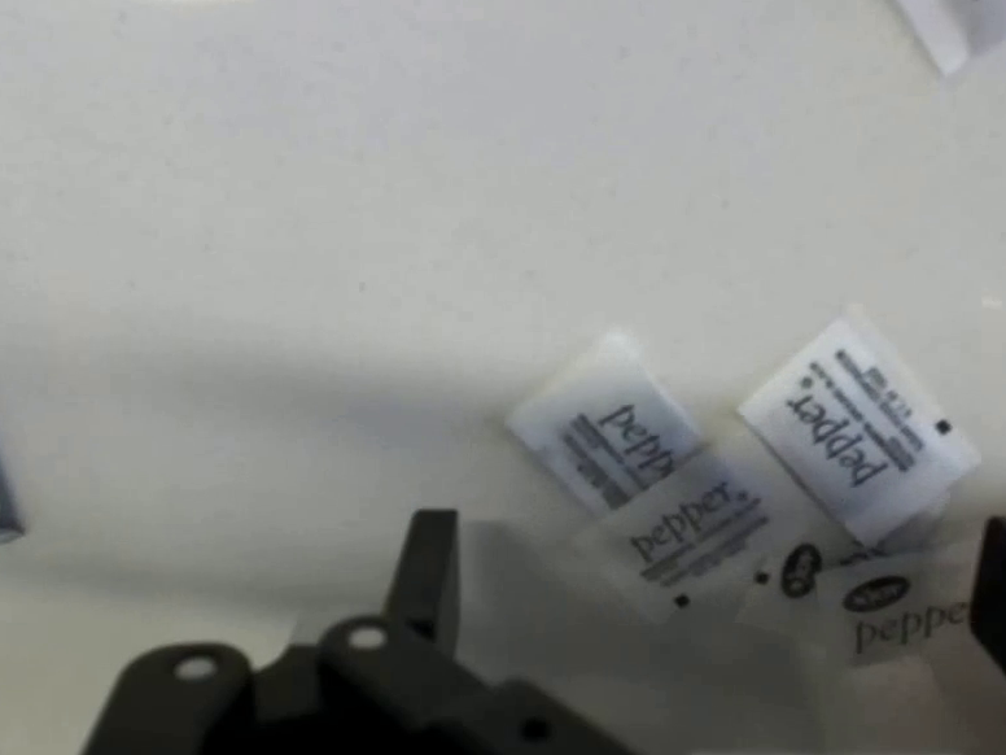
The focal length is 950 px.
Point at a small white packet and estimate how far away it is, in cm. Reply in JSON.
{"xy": [844, 415], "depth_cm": 16.4}
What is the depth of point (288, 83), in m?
0.14
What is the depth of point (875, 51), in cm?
13.8
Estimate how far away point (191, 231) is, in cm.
15.6
